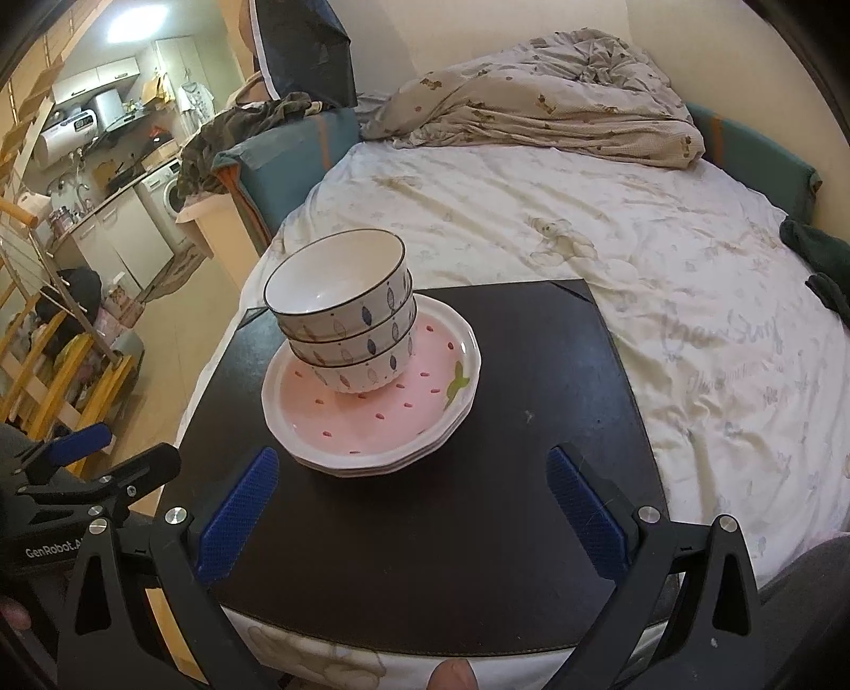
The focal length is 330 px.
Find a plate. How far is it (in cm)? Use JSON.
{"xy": [376, 432], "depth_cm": 26.3}
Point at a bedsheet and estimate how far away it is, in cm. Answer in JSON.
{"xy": [638, 224], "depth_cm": 41.9}
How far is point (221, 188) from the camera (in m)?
0.707
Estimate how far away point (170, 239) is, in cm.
206.8
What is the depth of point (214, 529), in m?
0.064
